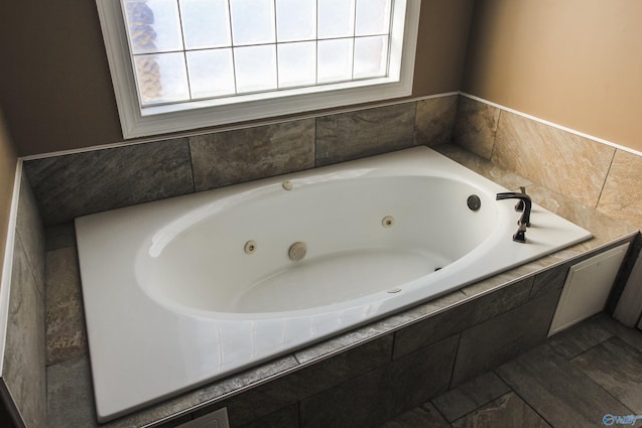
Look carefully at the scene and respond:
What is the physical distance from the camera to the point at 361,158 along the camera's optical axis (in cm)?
245

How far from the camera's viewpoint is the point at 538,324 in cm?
189

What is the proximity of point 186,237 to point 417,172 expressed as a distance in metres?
1.14

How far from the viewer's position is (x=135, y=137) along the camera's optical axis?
189 cm

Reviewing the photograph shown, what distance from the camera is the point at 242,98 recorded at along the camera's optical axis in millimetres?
2065

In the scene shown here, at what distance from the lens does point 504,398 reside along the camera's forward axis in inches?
70.1

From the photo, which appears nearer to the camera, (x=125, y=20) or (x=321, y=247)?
(x=125, y=20)

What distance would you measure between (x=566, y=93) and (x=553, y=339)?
1.04 m

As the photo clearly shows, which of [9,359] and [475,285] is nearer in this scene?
[9,359]

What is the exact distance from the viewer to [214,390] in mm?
1236

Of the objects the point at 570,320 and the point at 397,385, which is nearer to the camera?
the point at 397,385

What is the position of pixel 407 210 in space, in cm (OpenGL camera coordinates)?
(44, 2, -243)

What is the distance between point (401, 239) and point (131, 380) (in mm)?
1554

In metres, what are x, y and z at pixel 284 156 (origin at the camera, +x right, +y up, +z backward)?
(-0.17, 0.27, -2.23)

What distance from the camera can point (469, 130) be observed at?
2.57 m

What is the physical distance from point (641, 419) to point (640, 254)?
0.63 m

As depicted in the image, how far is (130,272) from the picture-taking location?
162 cm

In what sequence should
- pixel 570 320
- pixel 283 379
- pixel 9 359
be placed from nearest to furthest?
pixel 9 359
pixel 283 379
pixel 570 320

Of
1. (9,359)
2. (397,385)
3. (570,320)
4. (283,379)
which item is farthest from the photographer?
(570,320)

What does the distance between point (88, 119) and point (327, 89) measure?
1.01 metres

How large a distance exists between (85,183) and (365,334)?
1236 millimetres

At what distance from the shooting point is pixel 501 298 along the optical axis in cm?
166

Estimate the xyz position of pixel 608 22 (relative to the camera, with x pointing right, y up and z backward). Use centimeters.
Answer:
(109, 73, -183)
